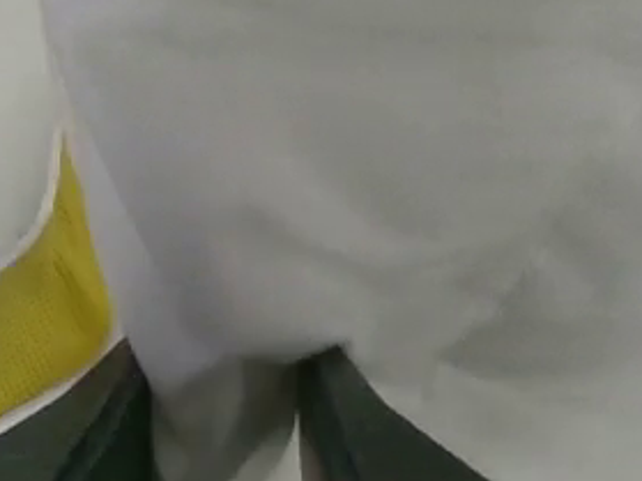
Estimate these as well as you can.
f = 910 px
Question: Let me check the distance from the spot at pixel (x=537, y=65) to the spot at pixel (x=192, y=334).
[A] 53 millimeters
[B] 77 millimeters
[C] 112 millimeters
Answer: B

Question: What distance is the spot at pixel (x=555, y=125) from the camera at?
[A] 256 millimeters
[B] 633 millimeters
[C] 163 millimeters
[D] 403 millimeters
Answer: C

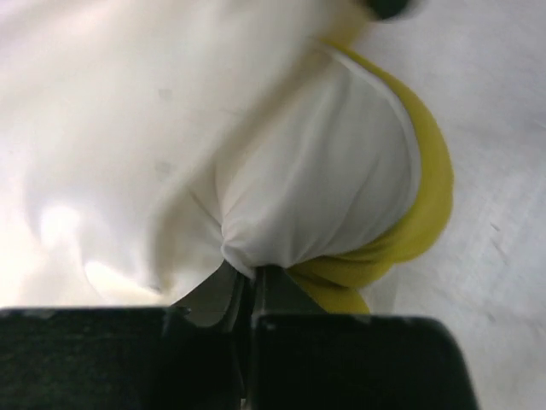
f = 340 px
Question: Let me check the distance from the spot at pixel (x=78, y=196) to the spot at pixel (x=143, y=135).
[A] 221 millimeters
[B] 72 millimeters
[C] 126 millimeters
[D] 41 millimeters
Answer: B

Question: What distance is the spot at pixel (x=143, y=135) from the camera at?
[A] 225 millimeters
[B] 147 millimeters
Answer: A

